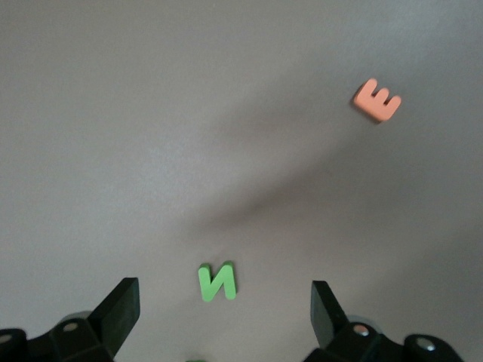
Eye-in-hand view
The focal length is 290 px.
If a robot used the small orange foam letter at pixel [376, 105]'s position as its estimate of where the small green foam letter at pixel [225, 277] is, which way would that estimate be off in the image, right or left?
A. right B. left
Answer: A. right
Sweeping a vertical line from the image's left edge toward its right, would it reach the small orange foam letter at pixel [376, 105] before the small green foam letter at pixel [225, 277]?
A. yes B. no
Answer: B. no
